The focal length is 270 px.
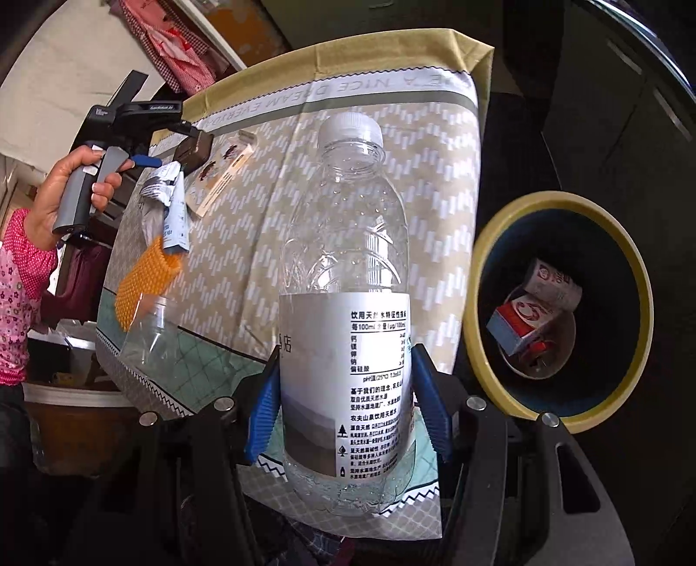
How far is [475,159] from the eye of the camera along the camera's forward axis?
0.667 ft

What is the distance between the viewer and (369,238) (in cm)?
10.4

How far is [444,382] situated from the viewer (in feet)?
0.293

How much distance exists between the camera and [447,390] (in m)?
0.085

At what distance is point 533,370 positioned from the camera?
0.289m

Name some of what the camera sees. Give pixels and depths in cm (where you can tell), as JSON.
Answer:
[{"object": "clear plastic bottle", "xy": [343, 278]}, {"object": "orange foam net", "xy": [144, 278]}, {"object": "yellow-rimmed bin", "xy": [561, 300], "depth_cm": 26.1}]

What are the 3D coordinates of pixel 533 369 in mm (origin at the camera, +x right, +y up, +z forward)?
(257, -112, 289)

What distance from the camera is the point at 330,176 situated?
11.5 cm

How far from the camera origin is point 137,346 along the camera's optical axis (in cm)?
21.1

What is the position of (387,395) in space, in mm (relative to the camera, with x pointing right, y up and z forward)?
(15, -39, 91)

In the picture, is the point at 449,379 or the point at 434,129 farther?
the point at 434,129

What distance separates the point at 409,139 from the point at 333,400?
0.737 ft

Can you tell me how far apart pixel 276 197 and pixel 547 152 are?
44.67 inches

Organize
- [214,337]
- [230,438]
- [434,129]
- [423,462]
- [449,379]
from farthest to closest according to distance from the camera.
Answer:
[214,337] > [434,129] > [423,462] > [449,379] > [230,438]

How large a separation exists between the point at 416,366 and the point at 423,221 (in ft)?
0.410

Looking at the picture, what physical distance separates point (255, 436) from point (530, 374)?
36.3cm

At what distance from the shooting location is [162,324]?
22.3 centimetres

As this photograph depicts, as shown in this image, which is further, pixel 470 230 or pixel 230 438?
pixel 470 230
